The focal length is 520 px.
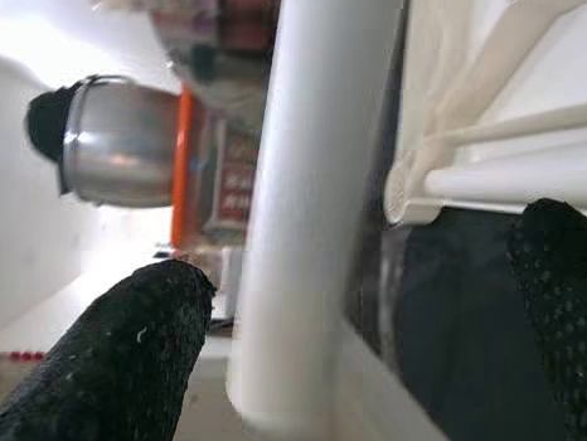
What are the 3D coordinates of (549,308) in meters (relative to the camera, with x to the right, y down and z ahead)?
(0.040, 0.014, 0.077)

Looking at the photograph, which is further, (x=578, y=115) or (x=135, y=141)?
(x=135, y=141)

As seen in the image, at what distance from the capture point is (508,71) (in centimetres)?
29.6

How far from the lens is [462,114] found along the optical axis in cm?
35.7

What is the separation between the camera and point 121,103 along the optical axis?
1068 mm

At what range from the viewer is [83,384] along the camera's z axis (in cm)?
6.4

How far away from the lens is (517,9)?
266 mm

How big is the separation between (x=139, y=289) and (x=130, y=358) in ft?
0.044

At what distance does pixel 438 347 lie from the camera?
0.406 m

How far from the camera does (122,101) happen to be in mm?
1071

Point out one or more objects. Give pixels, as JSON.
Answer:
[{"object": "tube", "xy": [311, 155]}]

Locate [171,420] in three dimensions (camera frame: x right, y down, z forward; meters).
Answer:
(-0.019, 0.031, 0.079)

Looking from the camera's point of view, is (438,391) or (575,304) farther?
(438,391)

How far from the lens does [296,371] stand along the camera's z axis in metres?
0.107

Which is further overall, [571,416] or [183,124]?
[183,124]

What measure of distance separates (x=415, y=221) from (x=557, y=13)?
22.5 centimetres

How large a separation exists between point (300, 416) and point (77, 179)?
1097 millimetres
